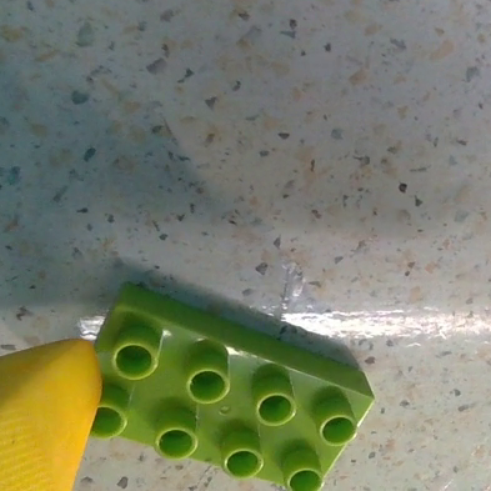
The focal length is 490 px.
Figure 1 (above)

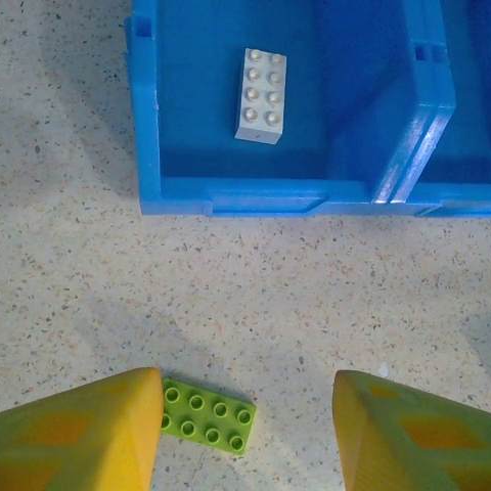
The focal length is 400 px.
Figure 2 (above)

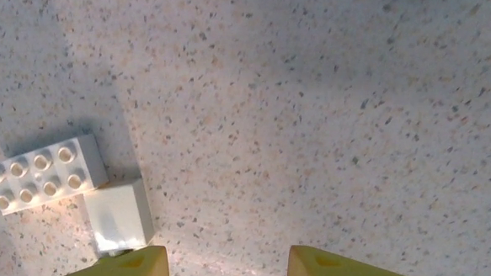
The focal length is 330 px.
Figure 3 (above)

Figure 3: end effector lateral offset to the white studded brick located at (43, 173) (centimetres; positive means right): -11
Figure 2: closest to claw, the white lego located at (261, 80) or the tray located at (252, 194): tray
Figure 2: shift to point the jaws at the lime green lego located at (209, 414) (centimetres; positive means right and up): [-2, -14]
